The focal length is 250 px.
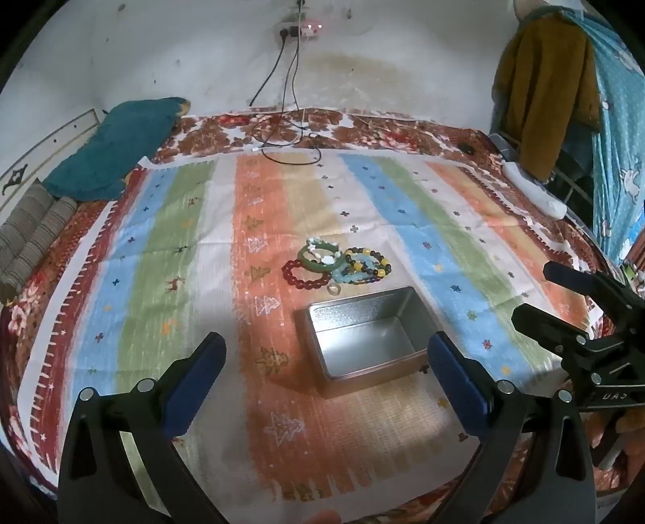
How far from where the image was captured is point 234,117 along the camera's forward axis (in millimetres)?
836

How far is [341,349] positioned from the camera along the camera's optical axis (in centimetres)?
30.2

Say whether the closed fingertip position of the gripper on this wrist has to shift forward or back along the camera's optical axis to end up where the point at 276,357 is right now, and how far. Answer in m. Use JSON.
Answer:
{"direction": "forward", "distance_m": 0.150}

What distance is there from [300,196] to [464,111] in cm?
117.9

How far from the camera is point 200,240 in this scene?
15.96 inches

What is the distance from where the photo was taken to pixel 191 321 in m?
0.30

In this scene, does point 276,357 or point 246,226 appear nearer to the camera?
point 276,357

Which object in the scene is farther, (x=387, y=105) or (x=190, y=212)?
(x=387, y=105)

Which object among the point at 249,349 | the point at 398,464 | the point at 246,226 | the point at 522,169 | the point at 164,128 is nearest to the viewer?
the point at 398,464

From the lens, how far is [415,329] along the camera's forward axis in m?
0.30

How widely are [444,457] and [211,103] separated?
4.169ft

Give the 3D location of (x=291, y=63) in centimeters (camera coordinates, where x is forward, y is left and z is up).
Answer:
(76.3, 14.7, 83.9)

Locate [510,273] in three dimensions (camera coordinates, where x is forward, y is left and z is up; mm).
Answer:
(448, -413, -17)

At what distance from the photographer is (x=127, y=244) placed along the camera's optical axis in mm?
380

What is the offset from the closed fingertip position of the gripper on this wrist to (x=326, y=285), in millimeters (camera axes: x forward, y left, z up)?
(249, 1, 6)

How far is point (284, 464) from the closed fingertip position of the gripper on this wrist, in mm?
183

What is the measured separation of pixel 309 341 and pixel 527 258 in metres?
0.61

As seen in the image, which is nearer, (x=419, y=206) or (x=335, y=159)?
(x=419, y=206)

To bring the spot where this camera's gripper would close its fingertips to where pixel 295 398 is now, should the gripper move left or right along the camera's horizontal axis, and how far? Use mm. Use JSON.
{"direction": "left", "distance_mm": 35}

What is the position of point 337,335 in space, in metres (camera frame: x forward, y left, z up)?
(0.315, -0.014, -0.091)

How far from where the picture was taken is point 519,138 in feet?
2.96

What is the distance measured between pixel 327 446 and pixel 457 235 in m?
0.51

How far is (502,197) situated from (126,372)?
1164 millimetres

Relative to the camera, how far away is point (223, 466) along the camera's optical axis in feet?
0.58

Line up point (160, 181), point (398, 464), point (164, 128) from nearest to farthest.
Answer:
point (398, 464)
point (160, 181)
point (164, 128)

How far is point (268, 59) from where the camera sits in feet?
2.40

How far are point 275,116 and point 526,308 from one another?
1050 millimetres
